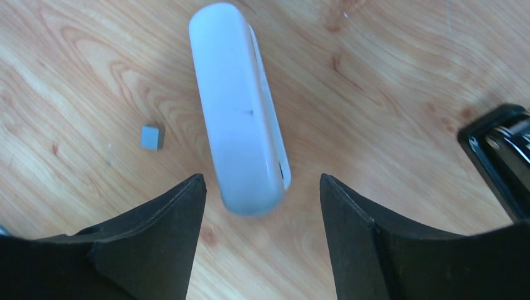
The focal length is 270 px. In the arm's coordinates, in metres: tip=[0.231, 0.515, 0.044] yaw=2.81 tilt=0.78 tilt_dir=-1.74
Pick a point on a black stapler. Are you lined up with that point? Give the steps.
Black stapler: pixel (494, 139)
Spot straight below the gripper: (251, 180)
Gap right in the image ≈ 0.120 m
Gap up in the image ≈ 0.024 m
Image right, in the arm's axes = (cos(yaw), sin(yaw)) = (cos(2.81), sin(2.81)) = (-0.946, 0.326)
Image up, in the arm's axes = (-sin(yaw), cos(yaw)) = (-0.326, -0.946)
Move = gap right * image right + gap up * image up = 0.120 * (-0.946, 0.326) + 0.024 * (-0.326, -0.946) = (-0.121, 0.016) m
New position = tip + move = (0.231, 0.515) + (-0.121, 0.016) = (0.110, 0.531) m
Length of the move = sqrt((-0.121)^2 + 0.016^2) = 0.122 m
Lined up (within 0.02 m)? 0.122 >= 0.02, so no
